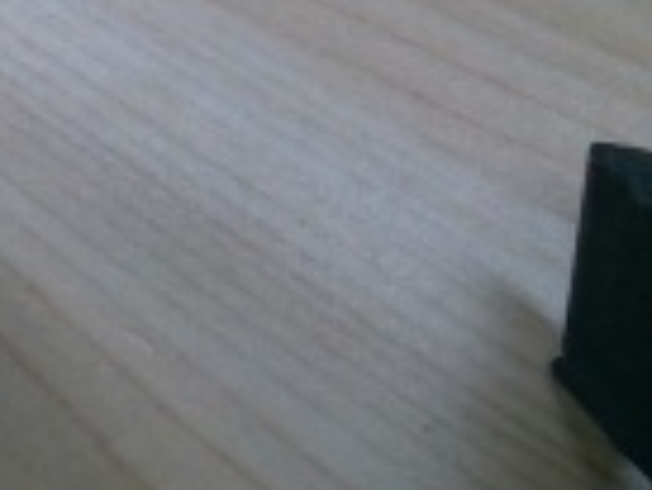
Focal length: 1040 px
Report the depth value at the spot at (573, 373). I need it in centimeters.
11.0

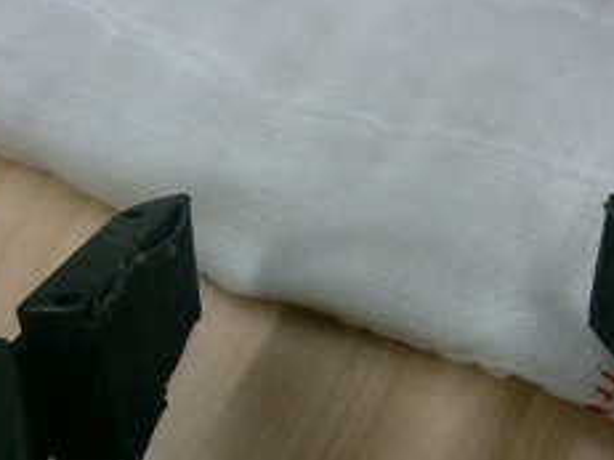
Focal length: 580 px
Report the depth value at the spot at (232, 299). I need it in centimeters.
12.1

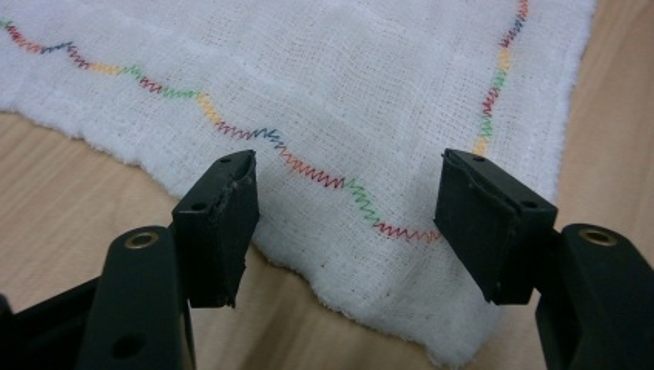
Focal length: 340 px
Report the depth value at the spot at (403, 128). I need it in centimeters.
12.0

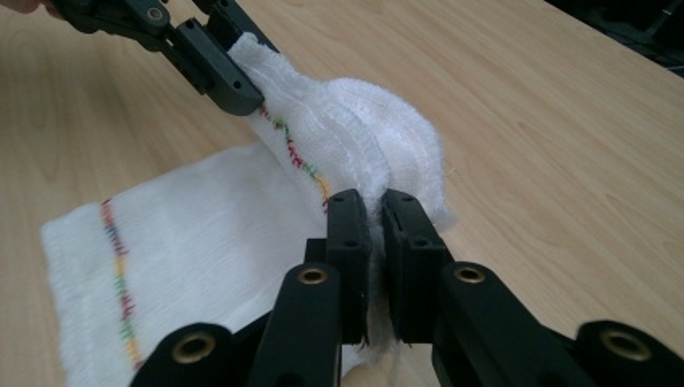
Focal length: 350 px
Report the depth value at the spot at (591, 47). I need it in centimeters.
32.9

